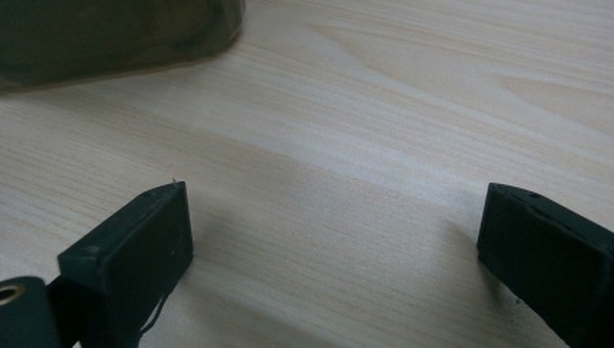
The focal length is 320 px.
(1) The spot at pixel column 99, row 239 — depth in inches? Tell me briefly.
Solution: Roughly 2.2 in.
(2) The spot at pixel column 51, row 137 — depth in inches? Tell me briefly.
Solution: Roughly 4.7 in.
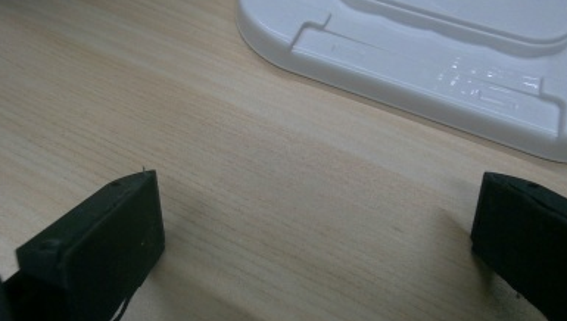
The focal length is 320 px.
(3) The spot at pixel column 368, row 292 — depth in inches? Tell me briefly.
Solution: Roughly 3.6 in.
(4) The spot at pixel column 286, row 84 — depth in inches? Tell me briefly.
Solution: Roughly 4.9 in.
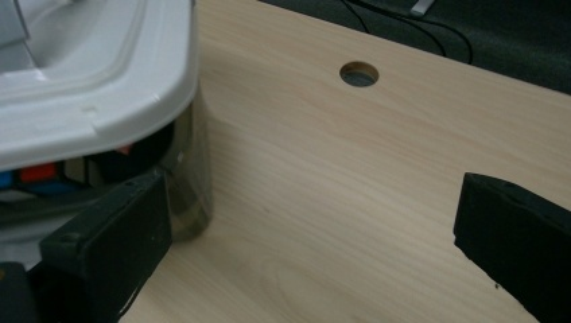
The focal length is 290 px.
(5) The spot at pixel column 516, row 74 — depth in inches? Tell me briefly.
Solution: Roughly 50.1 in.
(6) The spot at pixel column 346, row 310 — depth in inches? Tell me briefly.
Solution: Roughly 8.9 in.
